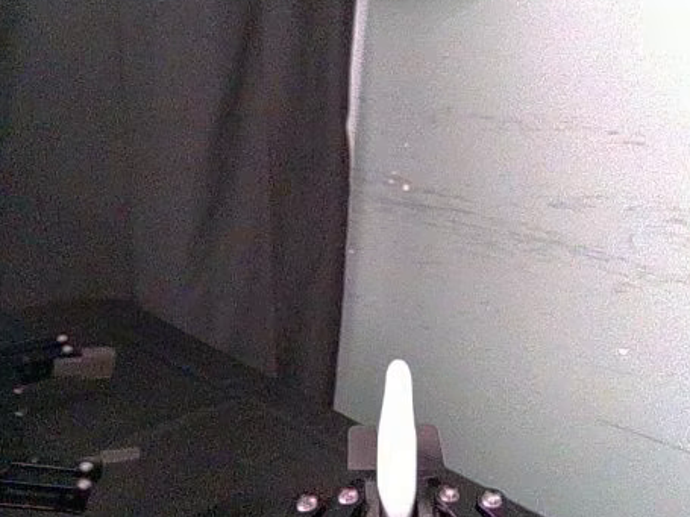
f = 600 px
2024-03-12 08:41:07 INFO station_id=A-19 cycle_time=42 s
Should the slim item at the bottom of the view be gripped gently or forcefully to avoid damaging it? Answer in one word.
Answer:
Gently
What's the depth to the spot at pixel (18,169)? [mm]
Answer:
The spot at pixel (18,169) sits about 693 millimetres away.
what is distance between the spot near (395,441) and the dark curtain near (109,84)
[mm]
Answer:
695 millimetres or so.
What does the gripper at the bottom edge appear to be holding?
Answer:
A slender white object with a rounded tip
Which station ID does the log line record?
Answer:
A-19
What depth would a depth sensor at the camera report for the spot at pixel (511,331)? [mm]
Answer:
Roughly 762 millimetres from the viewpoint.
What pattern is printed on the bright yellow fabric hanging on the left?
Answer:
The fabric hanging on the left is dark, not bright yellow, and has no visible printed pattern.
